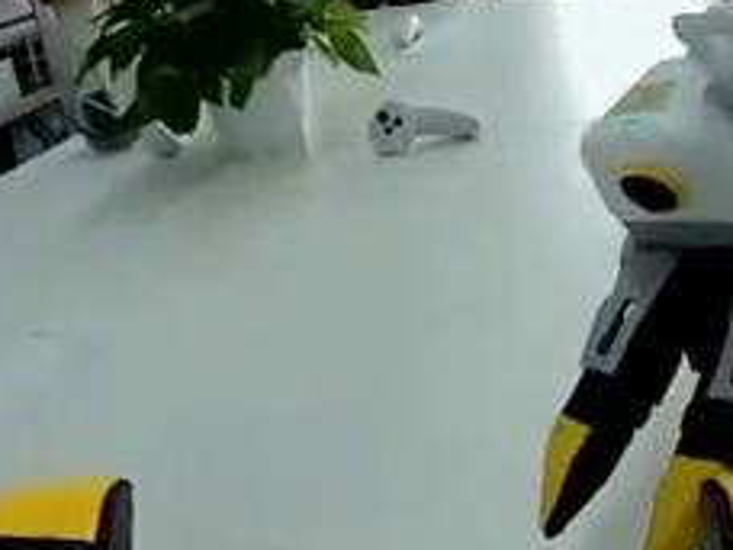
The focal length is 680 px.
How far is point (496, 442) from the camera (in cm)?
34.1
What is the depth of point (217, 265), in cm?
59.1
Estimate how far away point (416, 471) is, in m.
0.329
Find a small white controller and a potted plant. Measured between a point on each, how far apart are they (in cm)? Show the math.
Small white controller: pixel (422, 123), depth: about 79.5 cm
Potted plant: pixel (220, 24), depth: about 75.3 cm
Offset in the image plane: about 26.4 cm
Depth offset = 79.5 - 75.3 = 4.2 cm
Distance = sqrt(offset in the image plane^2 + depth offset^2) = sqrt(26.4^2 + 4.2^2) = 26.7 cm
